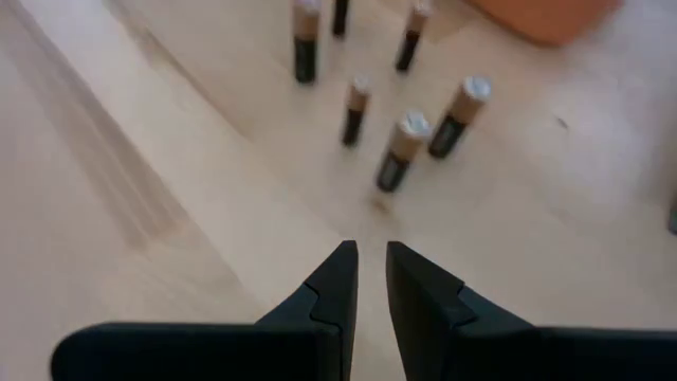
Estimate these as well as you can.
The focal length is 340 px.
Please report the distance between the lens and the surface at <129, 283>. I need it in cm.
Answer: 14.0 cm
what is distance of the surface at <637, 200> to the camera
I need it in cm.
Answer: 18.8 cm
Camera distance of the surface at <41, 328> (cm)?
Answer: 12.9 cm
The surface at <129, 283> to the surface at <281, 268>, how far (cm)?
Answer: 6.2 cm
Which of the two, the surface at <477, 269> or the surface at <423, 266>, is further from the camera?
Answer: the surface at <477, 269>
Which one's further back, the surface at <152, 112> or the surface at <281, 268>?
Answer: the surface at <152, 112>
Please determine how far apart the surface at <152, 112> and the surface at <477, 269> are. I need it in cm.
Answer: 18.2 cm
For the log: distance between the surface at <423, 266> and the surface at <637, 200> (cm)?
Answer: 17.8 cm
